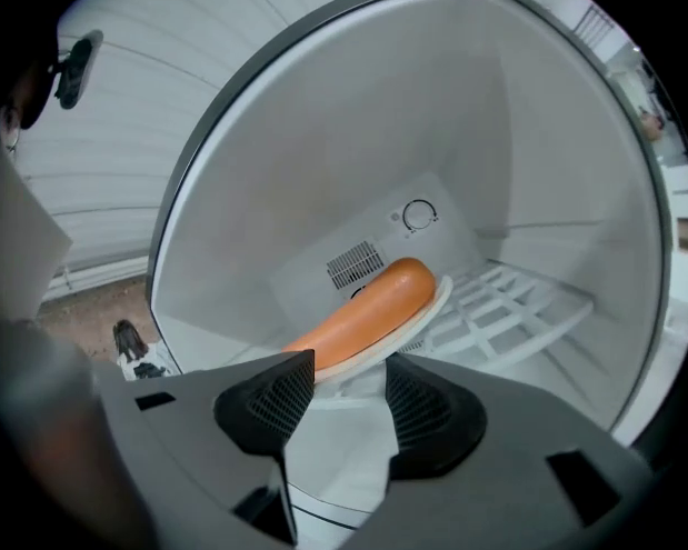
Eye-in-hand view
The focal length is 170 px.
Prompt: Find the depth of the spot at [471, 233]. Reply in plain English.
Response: Measured from the camera, the spot at [471, 233] is 18.3 cm away.

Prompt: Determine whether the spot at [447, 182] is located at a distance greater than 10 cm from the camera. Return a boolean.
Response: True

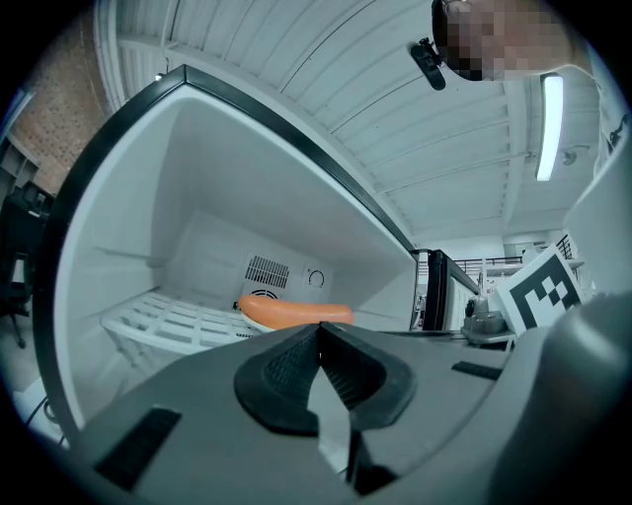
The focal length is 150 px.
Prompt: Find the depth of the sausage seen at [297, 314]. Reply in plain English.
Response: Measured from the camera, the sausage seen at [297, 314] is 18.0 cm away.

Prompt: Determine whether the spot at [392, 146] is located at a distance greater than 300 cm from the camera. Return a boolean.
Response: False

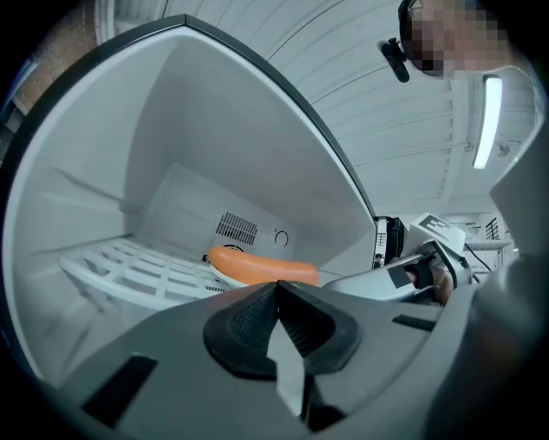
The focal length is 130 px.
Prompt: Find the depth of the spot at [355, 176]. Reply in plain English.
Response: Measured from the camera, the spot at [355, 176] is 15.3 cm away.

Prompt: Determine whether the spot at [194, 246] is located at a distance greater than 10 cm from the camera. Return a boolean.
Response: True

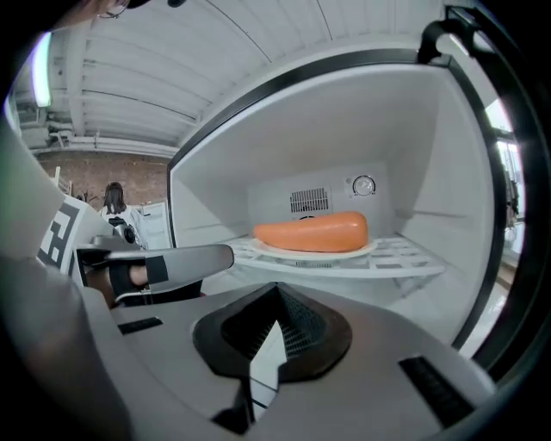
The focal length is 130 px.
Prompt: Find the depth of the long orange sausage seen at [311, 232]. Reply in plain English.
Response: Measured from the camera, the long orange sausage seen at [311, 232] is 15.4 cm away.

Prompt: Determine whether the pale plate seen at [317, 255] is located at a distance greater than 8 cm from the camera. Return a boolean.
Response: True

